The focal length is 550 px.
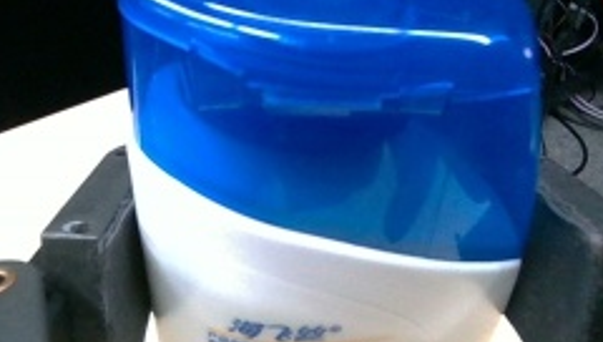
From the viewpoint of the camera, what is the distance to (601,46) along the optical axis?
60.46 inches

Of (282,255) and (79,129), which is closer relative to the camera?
(282,255)

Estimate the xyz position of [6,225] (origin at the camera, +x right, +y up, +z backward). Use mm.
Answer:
(-221, -40, -397)

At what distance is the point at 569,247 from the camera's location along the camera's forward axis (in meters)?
0.076

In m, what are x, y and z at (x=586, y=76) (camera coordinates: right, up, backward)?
(0.815, 0.273, -1.599)

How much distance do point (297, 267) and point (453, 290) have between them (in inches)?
0.87

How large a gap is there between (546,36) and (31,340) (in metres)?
1.618

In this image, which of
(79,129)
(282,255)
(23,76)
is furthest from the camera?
(23,76)

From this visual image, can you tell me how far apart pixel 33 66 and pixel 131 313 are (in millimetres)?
917

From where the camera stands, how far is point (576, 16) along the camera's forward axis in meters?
1.493

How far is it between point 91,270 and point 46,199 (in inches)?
15.40

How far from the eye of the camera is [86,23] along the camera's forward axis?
0.897 meters

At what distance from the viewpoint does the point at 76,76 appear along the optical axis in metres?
0.935

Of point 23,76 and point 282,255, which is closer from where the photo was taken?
point 282,255

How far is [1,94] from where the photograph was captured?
860mm

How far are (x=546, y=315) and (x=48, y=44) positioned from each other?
3.079ft

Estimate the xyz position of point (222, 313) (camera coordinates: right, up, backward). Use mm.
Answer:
(-10, -18, -72)

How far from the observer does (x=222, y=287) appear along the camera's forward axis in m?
0.070

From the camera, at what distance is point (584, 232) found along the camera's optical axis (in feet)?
0.239

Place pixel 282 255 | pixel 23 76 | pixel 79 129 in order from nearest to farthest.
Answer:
pixel 282 255 < pixel 79 129 < pixel 23 76

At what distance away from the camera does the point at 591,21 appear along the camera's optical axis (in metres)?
1.502
